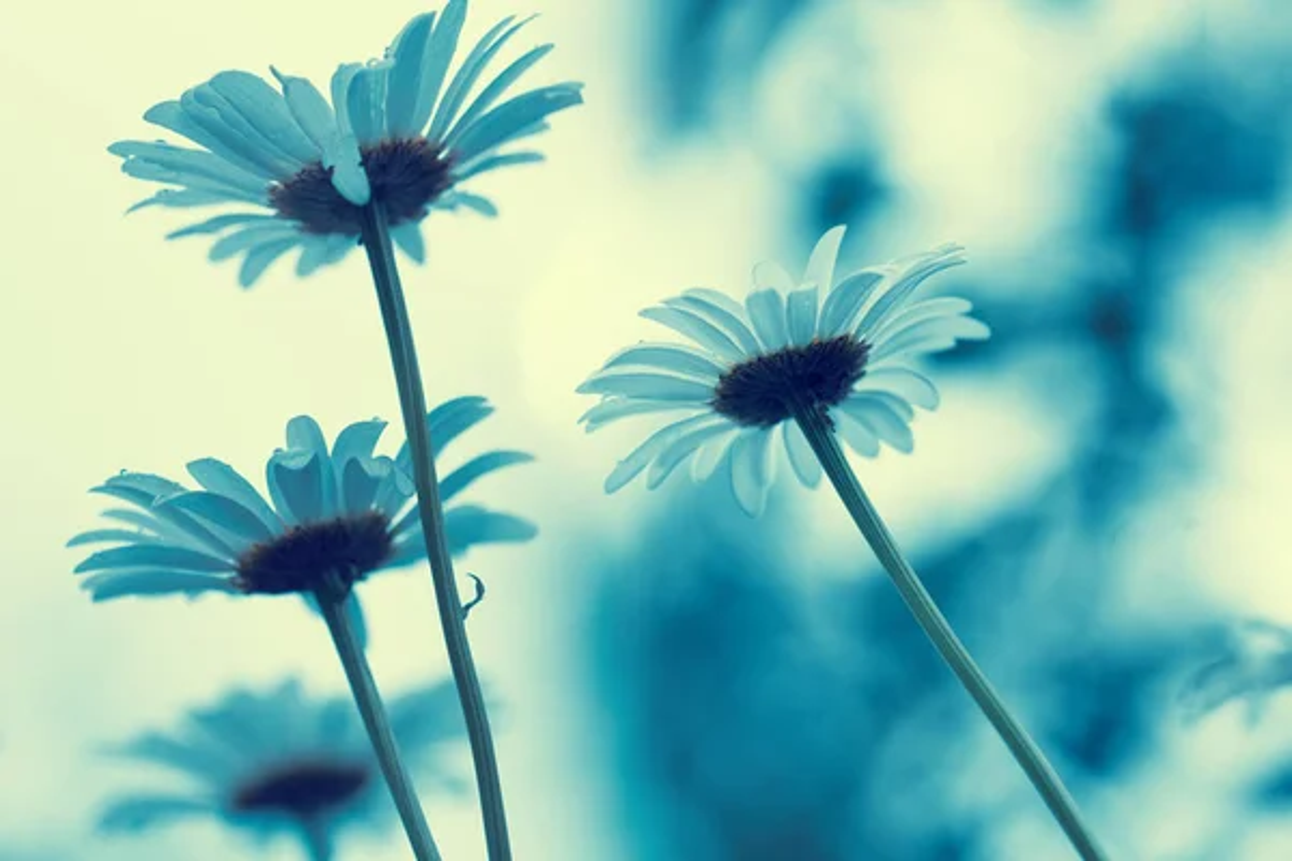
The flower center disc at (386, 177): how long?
2.0 centimetres
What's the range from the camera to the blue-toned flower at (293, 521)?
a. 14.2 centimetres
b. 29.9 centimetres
b
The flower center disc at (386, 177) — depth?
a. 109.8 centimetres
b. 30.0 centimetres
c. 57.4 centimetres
b
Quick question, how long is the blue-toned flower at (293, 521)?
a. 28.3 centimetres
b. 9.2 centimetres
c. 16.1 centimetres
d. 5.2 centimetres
d
